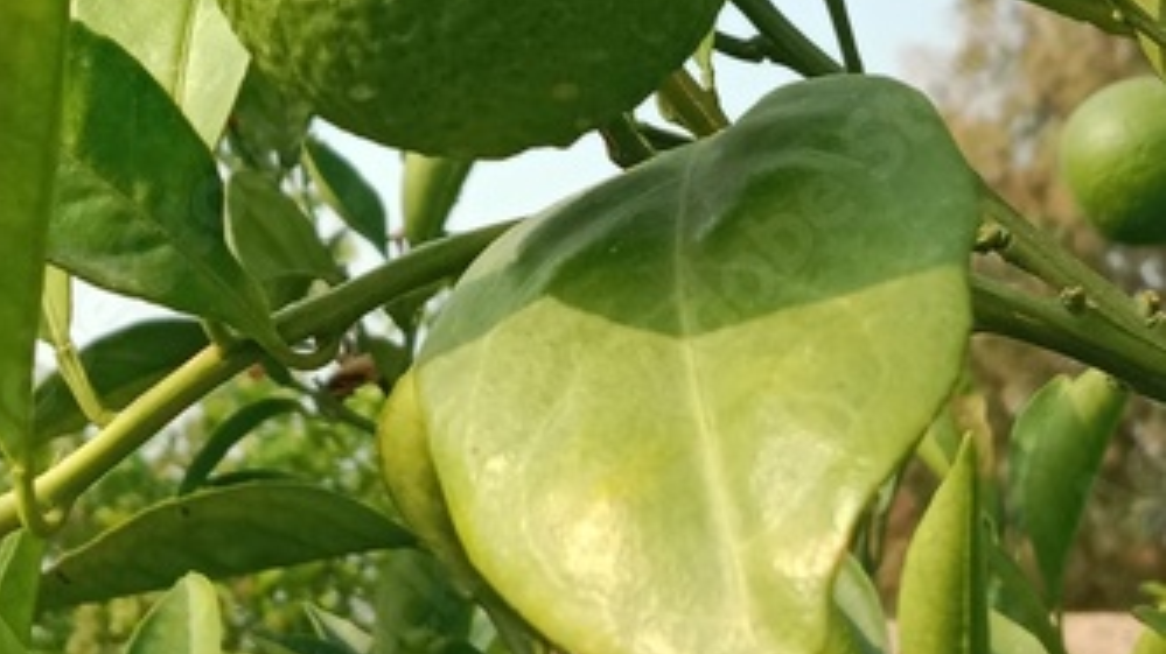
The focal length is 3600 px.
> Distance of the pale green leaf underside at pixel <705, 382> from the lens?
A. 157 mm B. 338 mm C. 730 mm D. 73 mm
B
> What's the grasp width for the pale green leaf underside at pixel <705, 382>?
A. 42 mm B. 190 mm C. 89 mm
A
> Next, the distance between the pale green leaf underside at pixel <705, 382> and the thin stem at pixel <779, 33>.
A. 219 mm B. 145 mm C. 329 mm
B
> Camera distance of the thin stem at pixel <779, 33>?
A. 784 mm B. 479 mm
B
